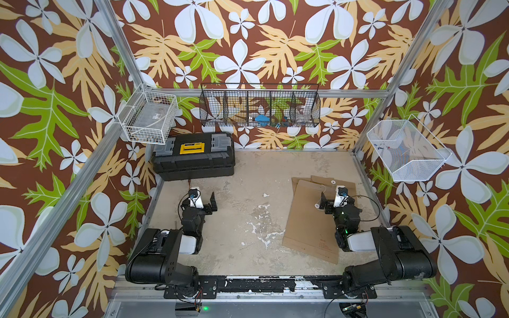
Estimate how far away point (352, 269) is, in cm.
65.2
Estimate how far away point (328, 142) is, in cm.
122.5
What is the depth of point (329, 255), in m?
0.835
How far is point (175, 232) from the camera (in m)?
0.507
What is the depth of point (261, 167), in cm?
114.9
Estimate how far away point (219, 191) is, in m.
1.041
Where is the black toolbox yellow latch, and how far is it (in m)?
(191, 155), 0.977 m
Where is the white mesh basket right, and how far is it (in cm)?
(396, 141), 90.5 cm
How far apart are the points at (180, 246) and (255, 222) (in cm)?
46.6
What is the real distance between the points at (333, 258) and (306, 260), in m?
0.115
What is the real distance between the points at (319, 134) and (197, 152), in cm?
72.7
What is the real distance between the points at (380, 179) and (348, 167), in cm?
17.6
